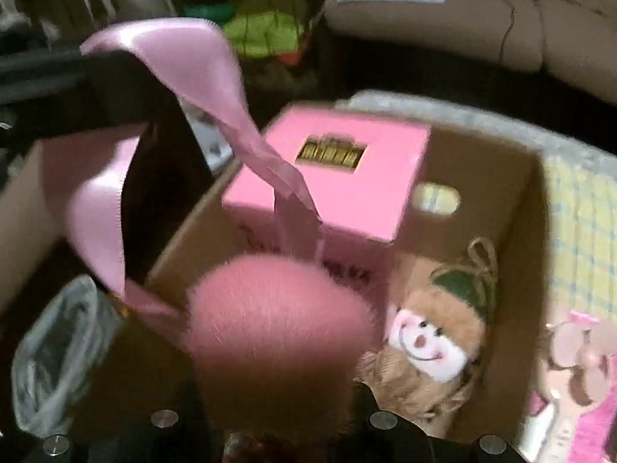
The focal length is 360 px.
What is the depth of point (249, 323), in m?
0.074
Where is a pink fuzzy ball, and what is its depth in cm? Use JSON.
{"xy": [278, 338], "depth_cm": 7.2}
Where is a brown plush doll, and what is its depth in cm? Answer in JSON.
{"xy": [423, 375], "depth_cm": 22.4}
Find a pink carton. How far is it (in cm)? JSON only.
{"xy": [357, 164], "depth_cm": 18.9}
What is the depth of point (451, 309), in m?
0.240
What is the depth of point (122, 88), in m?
0.071
